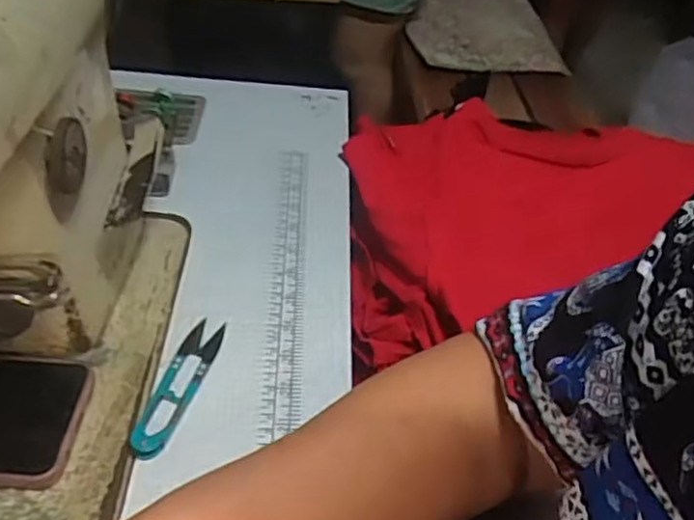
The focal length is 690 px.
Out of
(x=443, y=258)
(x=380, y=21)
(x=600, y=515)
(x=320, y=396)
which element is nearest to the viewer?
(x=600, y=515)

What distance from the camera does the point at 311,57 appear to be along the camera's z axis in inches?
48.15

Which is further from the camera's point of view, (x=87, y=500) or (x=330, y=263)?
(x=330, y=263)

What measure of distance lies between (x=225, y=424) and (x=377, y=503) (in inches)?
4.31

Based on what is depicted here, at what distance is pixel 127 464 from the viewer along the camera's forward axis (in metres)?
0.37

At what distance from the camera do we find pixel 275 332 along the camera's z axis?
446mm

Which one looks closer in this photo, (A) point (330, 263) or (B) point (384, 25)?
(A) point (330, 263)

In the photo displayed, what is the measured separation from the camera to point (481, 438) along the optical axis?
336 millimetres

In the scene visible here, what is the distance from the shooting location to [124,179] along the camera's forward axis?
42.3 cm

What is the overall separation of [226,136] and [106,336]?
0.799 ft

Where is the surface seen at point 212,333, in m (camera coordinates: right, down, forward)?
(-0.085, 0.046, 0.437)

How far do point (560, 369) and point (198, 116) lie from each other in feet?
1.42

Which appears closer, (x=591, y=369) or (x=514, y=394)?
(x=591, y=369)

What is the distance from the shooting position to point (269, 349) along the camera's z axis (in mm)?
434

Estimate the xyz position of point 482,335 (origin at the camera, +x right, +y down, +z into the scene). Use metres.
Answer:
(0.071, 0.040, 0.364)

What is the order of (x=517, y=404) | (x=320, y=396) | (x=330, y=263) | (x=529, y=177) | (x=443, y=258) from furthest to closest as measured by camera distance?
1. (x=529, y=177)
2. (x=443, y=258)
3. (x=330, y=263)
4. (x=320, y=396)
5. (x=517, y=404)

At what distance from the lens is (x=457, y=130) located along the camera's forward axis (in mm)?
661

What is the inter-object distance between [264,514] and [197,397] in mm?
120

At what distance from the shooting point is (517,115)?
1.19m

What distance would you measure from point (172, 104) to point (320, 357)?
322mm

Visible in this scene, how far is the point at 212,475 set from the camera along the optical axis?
306 mm

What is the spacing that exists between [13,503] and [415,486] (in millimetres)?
200

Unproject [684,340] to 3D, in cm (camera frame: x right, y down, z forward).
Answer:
(13.3, 3.2, 27.1)
